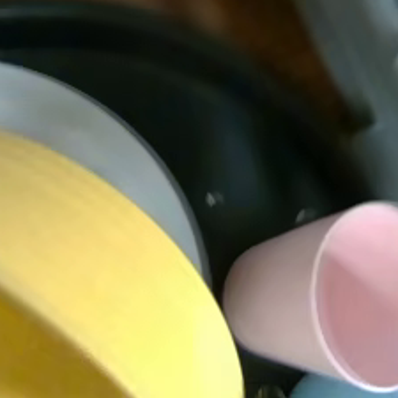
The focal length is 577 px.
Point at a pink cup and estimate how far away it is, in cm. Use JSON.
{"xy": [365, 294], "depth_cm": 27.2}
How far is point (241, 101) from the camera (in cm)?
31.2
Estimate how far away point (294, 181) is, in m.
0.329
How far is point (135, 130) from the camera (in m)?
0.277
